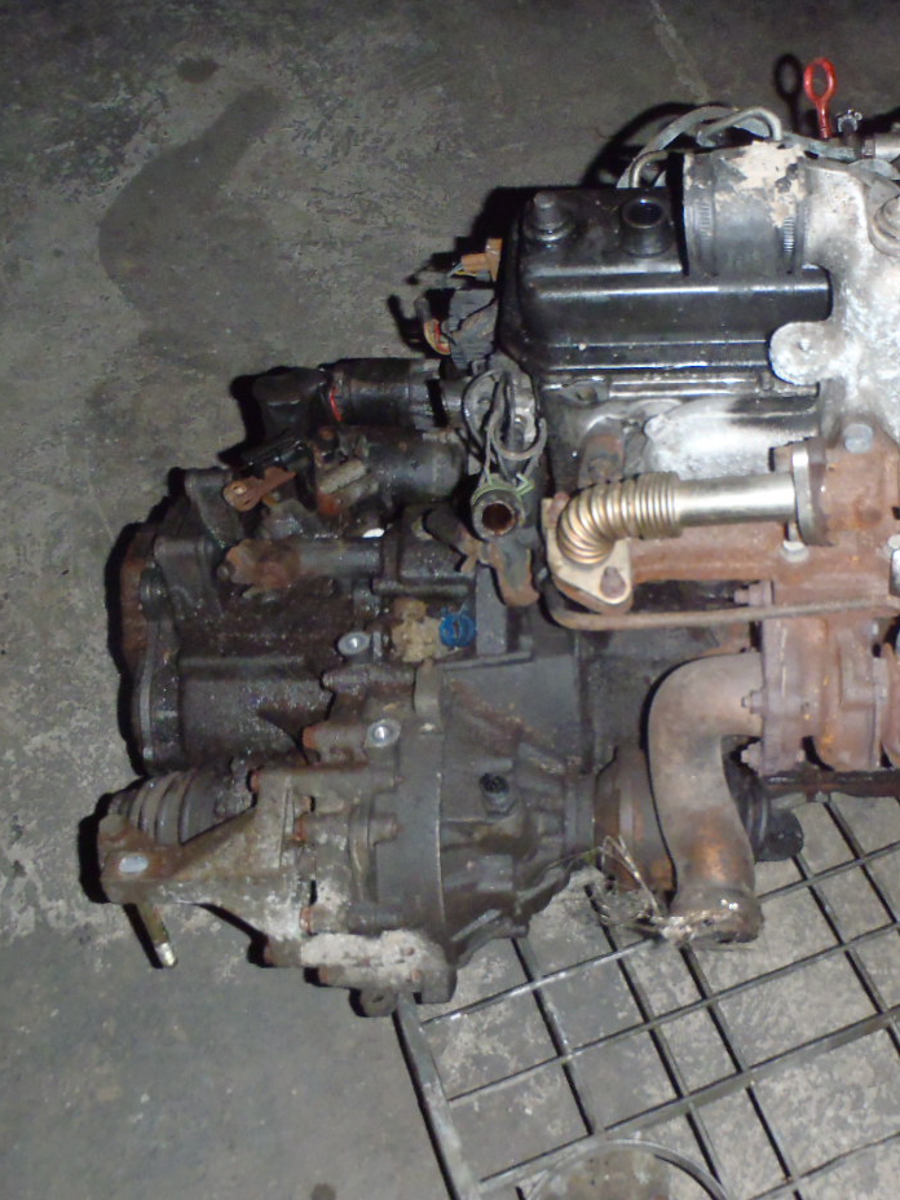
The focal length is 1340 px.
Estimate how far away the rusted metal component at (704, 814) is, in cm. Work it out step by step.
Edge pixels: (704, 658), (704, 939)
Physical size ≈ 19.0 cm
Apparent size = 939 - 658 = 281 px
Depth = focal length × physical size / apparent size = 1340 × 19.0 / 281 = 90.6 cm
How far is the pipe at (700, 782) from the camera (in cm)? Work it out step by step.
Edge pixels: (705, 657), (703, 939)
Physical size ≈ 19.0 cm
Apparent size = √((705 - 703)² + (939 - 657)²) = 282 px
Depth = focal length × physical size / apparent size = 1340 × 19.0 / 282 = 90.3 cm
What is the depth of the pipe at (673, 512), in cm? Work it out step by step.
Edge pixels: (556, 535), (793, 481)
Physical size ≈ 14.3 cm
Apparent size = √((793 - 556)² + (535 - 481)²) = 243 px
Depth = focal length × physical size / apparent size = 1340 × 14.3 / 243 = 78.9 cm
